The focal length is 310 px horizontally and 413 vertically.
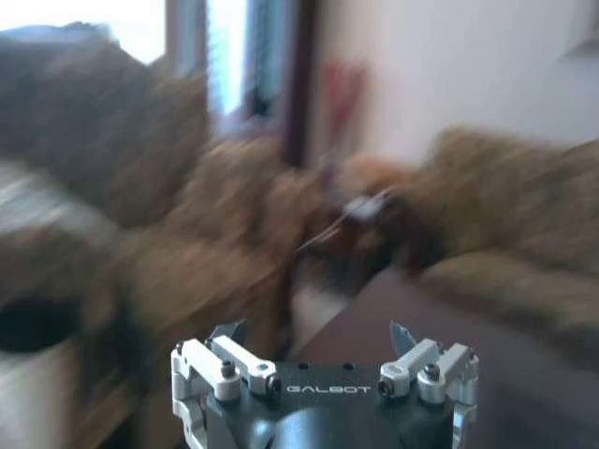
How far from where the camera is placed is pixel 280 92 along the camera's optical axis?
2.420 meters

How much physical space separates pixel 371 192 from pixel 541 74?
1.194 metres

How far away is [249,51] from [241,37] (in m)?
0.118

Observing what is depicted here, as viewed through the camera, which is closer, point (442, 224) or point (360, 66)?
point (442, 224)

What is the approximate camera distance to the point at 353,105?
2478 millimetres

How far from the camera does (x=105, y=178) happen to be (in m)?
0.933

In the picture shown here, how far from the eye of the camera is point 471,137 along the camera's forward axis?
1.888 m

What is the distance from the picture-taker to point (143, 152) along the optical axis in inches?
38.81

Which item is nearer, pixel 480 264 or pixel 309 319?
pixel 480 264

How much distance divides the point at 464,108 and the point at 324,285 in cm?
138.3

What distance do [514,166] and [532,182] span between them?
11.3cm

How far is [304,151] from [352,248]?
3.432ft

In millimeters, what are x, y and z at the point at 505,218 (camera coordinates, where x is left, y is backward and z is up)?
(-1192, -1782, 47)

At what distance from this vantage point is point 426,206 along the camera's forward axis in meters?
1.547

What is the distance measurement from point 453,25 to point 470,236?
1.308 meters

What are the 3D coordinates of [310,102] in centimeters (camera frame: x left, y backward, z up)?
(-6.1, -266.1, 82.9)

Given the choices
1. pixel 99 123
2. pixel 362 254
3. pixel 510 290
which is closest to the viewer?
pixel 99 123

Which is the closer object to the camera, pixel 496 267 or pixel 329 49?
pixel 496 267

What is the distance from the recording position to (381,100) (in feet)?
8.164

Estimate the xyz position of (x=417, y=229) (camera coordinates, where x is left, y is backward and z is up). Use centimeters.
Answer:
(-59.0, -156.7, -0.3)

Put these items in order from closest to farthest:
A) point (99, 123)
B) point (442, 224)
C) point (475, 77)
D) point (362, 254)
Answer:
point (99, 123) → point (442, 224) → point (362, 254) → point (475, 77)

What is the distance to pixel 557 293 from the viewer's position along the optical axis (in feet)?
4.167

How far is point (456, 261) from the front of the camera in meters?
1.463
